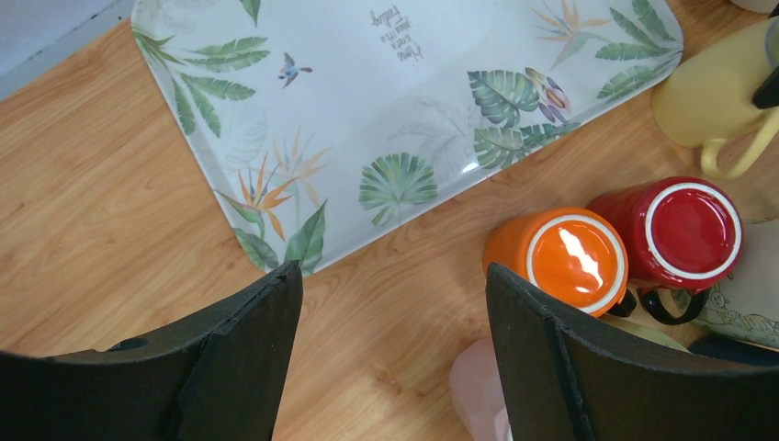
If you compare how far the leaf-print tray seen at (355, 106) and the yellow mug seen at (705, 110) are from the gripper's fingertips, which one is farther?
the yellow mug
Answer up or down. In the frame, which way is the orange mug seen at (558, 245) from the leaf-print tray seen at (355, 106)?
down
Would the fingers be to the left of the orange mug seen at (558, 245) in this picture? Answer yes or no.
yes
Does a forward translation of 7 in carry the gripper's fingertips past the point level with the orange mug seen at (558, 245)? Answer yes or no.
yes
